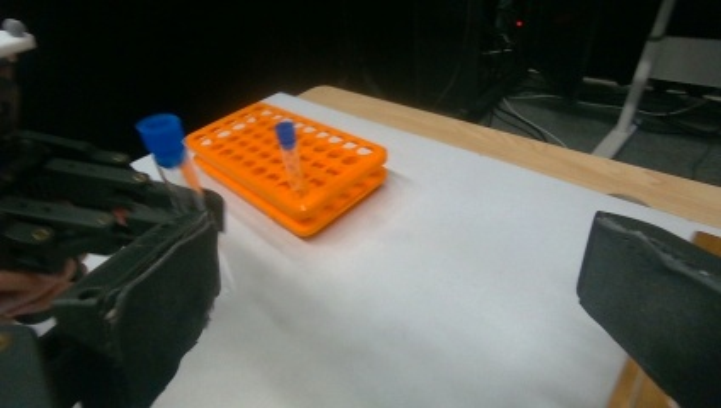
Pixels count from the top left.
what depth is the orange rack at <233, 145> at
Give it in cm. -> About 43 cm.
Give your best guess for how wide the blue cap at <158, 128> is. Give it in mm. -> About 16 mm.
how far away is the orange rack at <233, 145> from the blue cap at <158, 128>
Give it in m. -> About 0.29 m.
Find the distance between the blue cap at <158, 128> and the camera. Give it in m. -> About 0.15 m.
